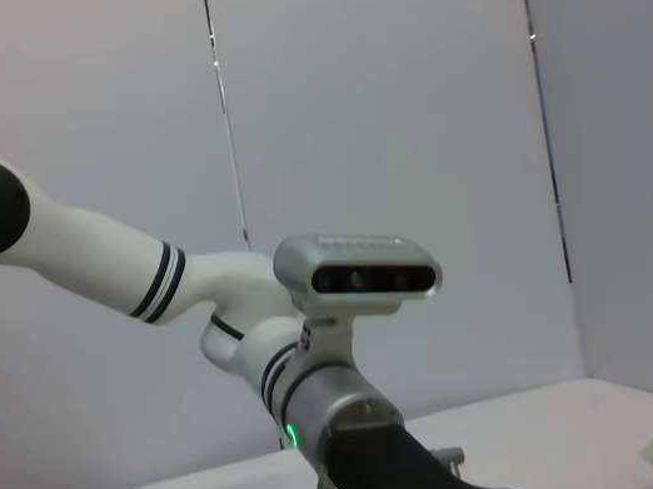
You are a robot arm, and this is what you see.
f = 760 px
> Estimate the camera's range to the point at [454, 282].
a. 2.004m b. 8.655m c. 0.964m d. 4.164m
c
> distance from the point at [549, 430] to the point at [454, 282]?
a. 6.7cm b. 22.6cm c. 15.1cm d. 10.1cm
b
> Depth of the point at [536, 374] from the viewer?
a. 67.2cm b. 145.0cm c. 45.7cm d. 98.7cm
d
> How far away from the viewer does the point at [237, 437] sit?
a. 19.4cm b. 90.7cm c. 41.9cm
b
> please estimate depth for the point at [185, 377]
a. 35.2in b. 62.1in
a
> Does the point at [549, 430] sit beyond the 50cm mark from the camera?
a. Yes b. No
a
